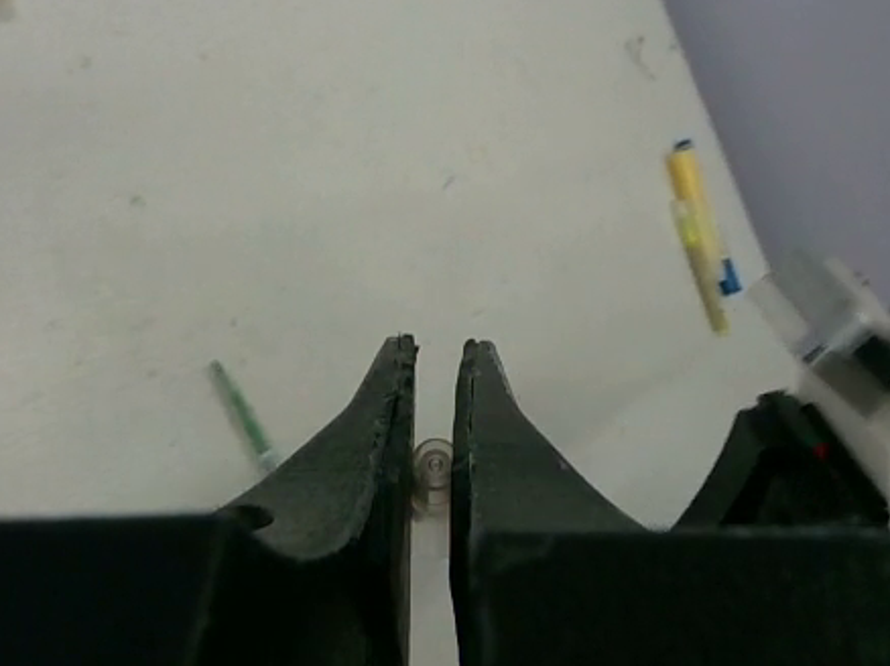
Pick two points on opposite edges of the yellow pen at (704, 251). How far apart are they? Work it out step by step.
Real size ≈ 16.0 cm
Opposite edges: (673, 150), (728, 326)
Apparent size = sqrt((728 - 673)^2 + (326 - 150)^2) = 184 px
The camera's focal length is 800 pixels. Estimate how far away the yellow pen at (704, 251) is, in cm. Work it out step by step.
Distance = focal length * real size / apparent size = 800 * 16.0 / 184 = 69.6 cm
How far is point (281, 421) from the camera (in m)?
0.37
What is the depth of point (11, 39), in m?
0.33
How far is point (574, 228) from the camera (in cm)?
57.3
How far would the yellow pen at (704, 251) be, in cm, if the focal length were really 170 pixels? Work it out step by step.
Distance = focal length * real size / apparent size = 170 * 16.0 / 184 = 14.8 cm
